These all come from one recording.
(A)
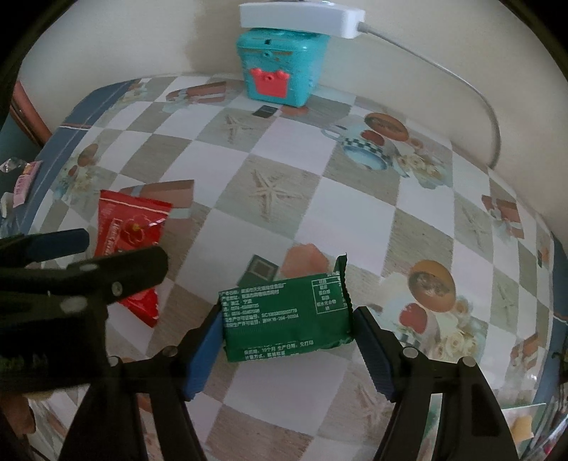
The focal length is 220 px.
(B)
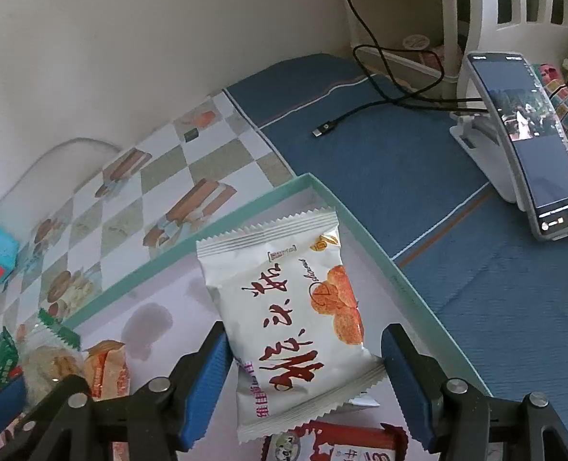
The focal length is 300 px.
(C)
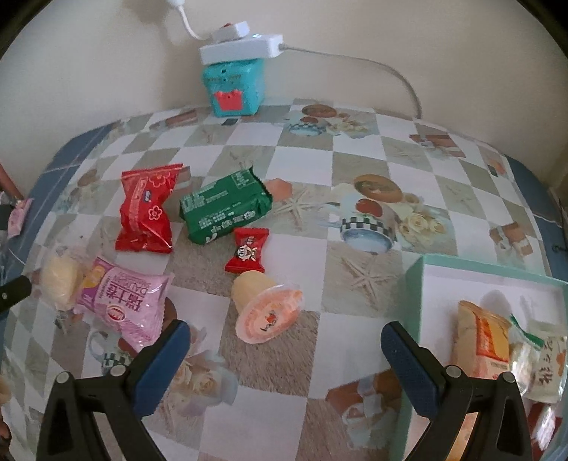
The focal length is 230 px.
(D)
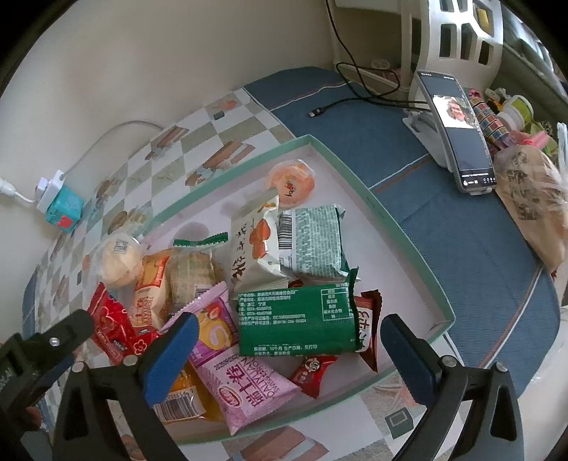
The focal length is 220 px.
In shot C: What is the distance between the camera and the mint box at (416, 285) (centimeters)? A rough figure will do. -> 14
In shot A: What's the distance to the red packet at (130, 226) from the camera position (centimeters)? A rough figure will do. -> 11
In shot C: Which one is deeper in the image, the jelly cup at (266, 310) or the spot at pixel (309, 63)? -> spot at pixel (309, 63)
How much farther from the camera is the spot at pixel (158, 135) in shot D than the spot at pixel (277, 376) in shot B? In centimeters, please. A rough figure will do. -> 26
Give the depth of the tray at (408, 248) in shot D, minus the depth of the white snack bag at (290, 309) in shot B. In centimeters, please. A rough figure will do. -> 5
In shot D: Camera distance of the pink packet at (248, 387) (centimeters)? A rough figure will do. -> 12
